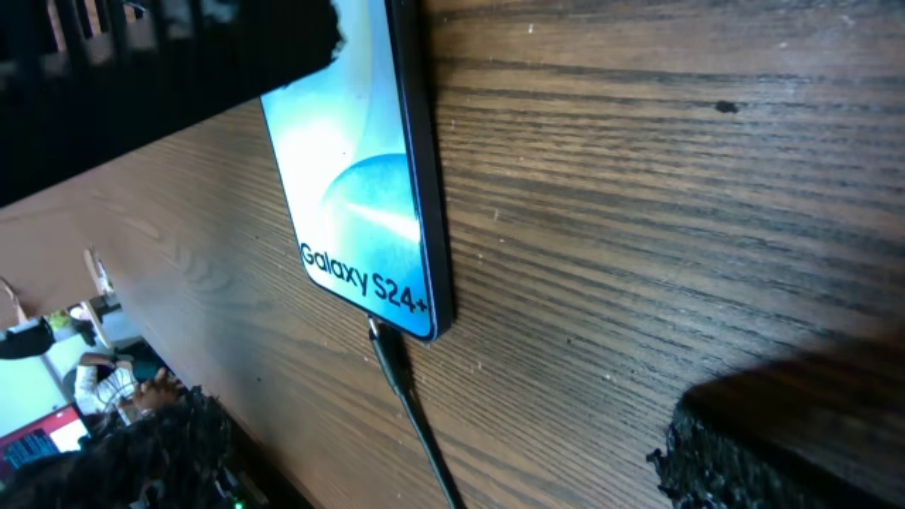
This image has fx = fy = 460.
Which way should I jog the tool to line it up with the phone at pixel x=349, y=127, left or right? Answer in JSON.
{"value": "left"}

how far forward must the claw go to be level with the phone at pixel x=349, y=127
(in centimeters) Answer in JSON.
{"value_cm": 5.7}

